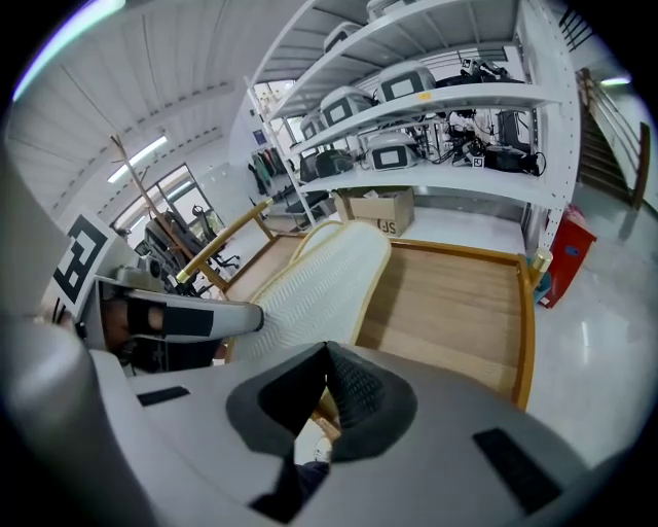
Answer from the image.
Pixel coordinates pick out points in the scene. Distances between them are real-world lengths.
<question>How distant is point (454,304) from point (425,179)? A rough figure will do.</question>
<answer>~31 inches.</answer>
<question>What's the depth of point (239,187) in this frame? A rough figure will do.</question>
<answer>~133 inches.</answer>
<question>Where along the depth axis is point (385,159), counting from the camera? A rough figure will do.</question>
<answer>~35 inches.</answer>
